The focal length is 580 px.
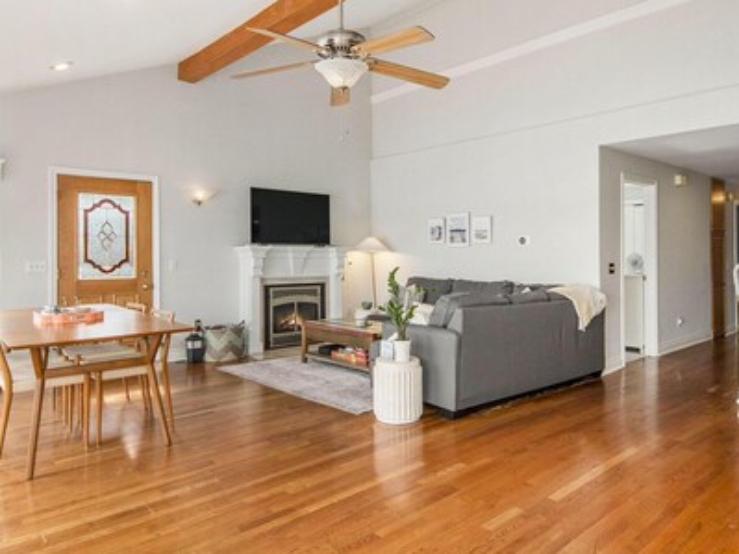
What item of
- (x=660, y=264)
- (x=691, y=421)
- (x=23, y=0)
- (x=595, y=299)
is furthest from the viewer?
(x=660, y=264)

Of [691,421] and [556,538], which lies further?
[691,421]

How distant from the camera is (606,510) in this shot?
2.75 meters

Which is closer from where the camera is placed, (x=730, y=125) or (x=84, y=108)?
(x=730, y=125)

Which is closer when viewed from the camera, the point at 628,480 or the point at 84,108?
the point at 628,480

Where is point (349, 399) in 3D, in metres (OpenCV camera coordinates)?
(-0.16, 1.00, 4.80)

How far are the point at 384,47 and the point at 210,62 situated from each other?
10.6 ft

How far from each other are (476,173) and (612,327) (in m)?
2.39

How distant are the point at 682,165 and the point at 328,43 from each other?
531 cm

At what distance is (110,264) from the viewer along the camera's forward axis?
6199 millimetres

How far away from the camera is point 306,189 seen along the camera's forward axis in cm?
776

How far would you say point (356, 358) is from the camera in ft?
18.9

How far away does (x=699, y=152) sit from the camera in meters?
5.89

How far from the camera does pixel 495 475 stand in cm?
319

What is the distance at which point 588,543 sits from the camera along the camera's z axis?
244 centimetres

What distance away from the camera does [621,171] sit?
5.97 metres

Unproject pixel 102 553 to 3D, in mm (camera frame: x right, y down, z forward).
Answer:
(-1087, 1122, 2452)

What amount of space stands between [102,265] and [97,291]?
276 millimetres

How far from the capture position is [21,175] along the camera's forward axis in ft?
18.3

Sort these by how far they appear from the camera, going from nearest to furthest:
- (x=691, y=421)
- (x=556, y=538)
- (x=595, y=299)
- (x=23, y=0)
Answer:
(x=556, y=538)
(x=23, y=0)
(x=691, y=421)
(x=595, y=299)

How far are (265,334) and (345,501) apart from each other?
449cm

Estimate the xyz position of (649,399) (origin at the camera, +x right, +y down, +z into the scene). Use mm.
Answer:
(2322, 1006, 4770)

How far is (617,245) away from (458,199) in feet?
6.72
